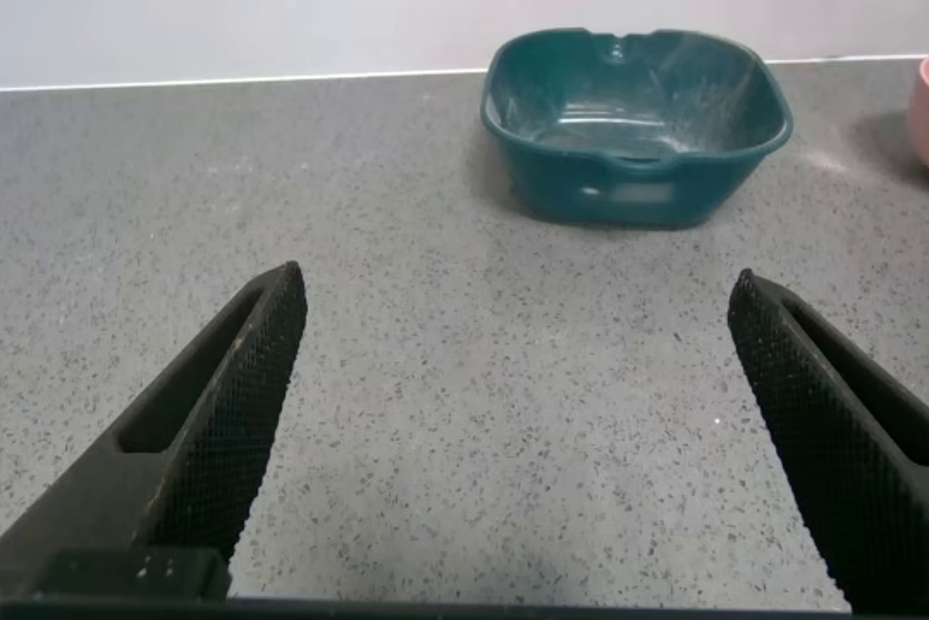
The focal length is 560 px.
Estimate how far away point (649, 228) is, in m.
0.412
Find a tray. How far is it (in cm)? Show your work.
Location: (633, 164)
Edge pixels: (486, 129), (792, 129)
Size in pixels = 792 - 486 = 306 px
Real size ≈ 19.8 cm
Distance from the camera = focal length · real size / size in pixels = 560 · 19.8 / 306 = 36.2 cm
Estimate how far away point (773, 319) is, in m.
0.105
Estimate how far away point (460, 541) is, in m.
0.260
